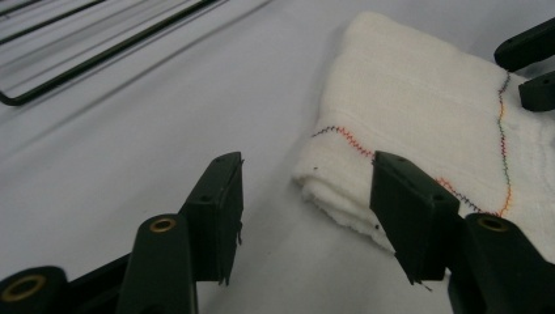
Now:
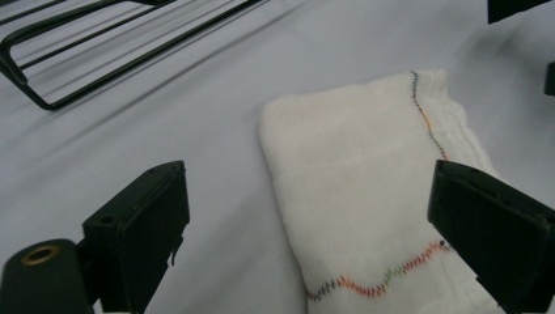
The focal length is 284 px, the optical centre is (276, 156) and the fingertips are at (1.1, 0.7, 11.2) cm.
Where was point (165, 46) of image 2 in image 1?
[143, 34]
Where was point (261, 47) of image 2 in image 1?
[249, 33]
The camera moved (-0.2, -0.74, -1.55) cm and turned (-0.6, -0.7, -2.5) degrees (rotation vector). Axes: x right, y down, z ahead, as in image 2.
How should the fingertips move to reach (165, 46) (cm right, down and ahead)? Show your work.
In image 1: (143, 34)
Lens distortion: small
Without the rotation = (143, 34) rotated by (0.6, 0.7, 2.5) degrees = (152, 26)
Parallax in y = 26 - 46 = -20 px
Pixels from centre = 26 - 156 = -130 px
Depth = (focal length * move down - pixels from centre * move ahead) / parallax = (284 * (-0.74) - (-130) * (-1.55)) / (-20) = (-210.16 - 201.5) / (-20) = -411.66 / (-20) = 20.6 cm
Right of the camera = (x - centre x) * depth / focal length = (165 - 276) * 20.6 / 284 = -8.1 cm
Down from the camera = (y - centre y) * depth / focal length = (46 - 156) * 20.6 / 284 = -8.0 cm
From the fingertips = (right, down, depth) - fingertips = (-8.1, -8.0, 20.6) - (1.1, 0.7, 11.2) = (-9.2, -8.7, 9.4) cm
If I closed now, would that point be between the fingertips? no
